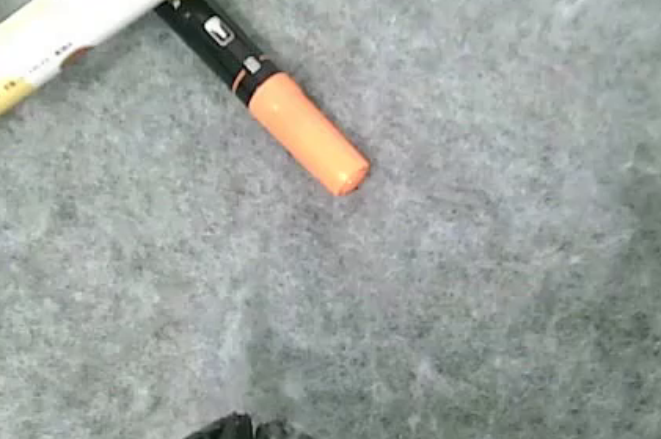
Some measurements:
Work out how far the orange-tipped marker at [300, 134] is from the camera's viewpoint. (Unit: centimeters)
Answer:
Along the camera's viewing axis, the orange-tipped marker at [300, 134] is 14.1 centimeters out.
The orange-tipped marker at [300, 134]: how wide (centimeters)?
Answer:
The orange-tipped marker at [300, 134] has a width of 1.0 centimeters.
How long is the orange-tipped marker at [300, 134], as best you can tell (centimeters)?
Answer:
The estimated length of the orange-tipped marker at [300, 134] is 2.8 centimeters.
